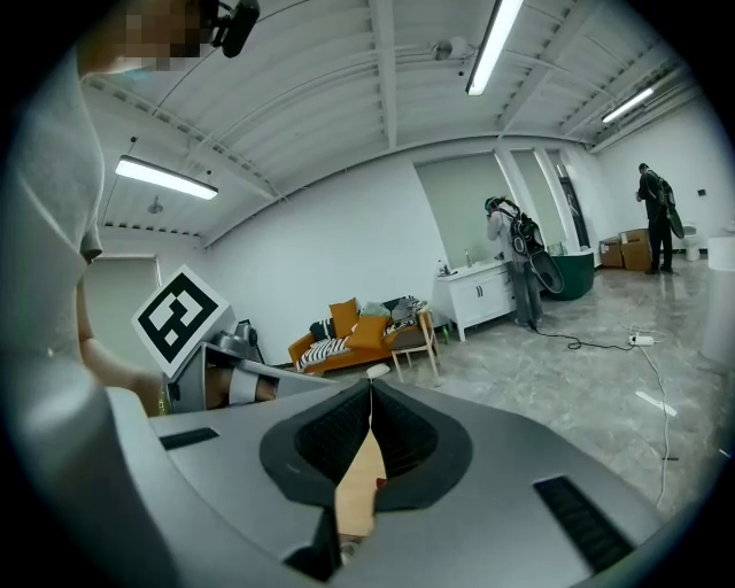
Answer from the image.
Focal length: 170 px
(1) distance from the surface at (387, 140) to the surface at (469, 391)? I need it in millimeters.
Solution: ~3108 mm
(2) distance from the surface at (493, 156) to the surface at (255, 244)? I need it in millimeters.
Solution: ~4309 mm
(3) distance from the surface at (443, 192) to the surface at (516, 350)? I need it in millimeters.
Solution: ~2260 mm
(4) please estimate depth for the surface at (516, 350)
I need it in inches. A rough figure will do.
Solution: ~51 in
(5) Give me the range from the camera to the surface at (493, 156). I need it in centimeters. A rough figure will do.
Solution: ~208 cm
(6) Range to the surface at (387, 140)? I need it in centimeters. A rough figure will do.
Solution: ~197 cm
